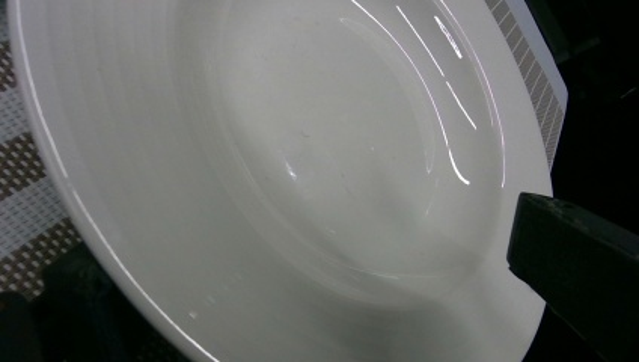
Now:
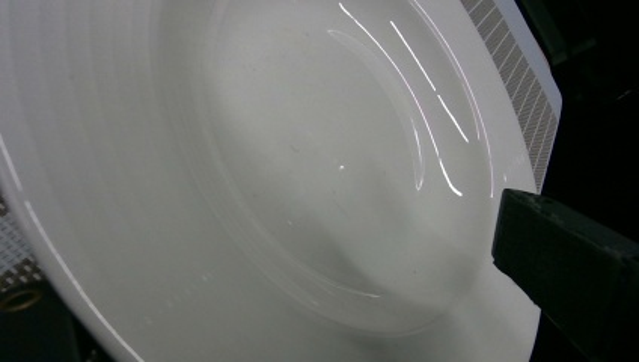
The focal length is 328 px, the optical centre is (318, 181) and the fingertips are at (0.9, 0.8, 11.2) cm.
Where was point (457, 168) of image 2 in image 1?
[466, 157]
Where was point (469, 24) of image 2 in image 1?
[490, 19]
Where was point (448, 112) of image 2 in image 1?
[457, 99]
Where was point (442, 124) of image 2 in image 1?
[451, 112]
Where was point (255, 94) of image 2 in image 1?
[267, 81]
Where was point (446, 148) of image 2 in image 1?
[456, 137]
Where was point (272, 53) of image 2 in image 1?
[284, 41]
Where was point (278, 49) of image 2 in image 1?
[290, 36]
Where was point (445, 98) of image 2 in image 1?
[454, 86]
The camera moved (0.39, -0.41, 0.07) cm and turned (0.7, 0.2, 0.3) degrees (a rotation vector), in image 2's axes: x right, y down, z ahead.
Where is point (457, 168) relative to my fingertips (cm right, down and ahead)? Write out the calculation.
In image 1: (466, 157)
Lens distortion: small
Corrected for the turn = (466, 157) rotated by (-0.7, -0.2, -0.3) degrees = (464, 160)
Shift in y = 160 - 168 = -8 px, too small to triangulate
Depth ≈ 16.4 cm
Right of the camera = (x - centre x) · depth / focal length = (457 - 318) · 16.4 / 328 = 6.9 cm
Down from the camera = (y - centre y) · depth / focal length = (168 - 181) · 16.4 / 328 = -0.6 cm
From the fingertips = (right, down, depth) - fingertips = (6.9, -0.6, 16.4) - (0.9, 0.8, 11.2) = (6.0, -1.4, 5.2) cm
If I closed now, would that point be between the fingertips? no
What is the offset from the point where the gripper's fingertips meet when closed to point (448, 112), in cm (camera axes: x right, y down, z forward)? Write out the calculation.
In image 1: (457, 99)
Lens distortion: small
Corrected for the turn = (457, 99) rotated by (-0.7, -0.2, -0.3) degrees = (455, 103)
Shift in y = 103 - 112 = -9 px, too small to triangulate
Depth ≈ 17.1 cm
Right of the camera = (x - centre x) · depth / focal length = (448 - 318) · 17.1 / 328 = 6.8 cm
Down from the camera = (y - centre y) · depth / focal length = (112 - 181) · 17.1 / 328 = -3.6 cm
From the fingertips = (right, down, depth) - fingertips = (6.8, -3.6, 17.1) - (0.9, 0.8, 11.2) = (5.9, -4.4, 5.9) cm
If I closed now, would that point be between the fingertips? no
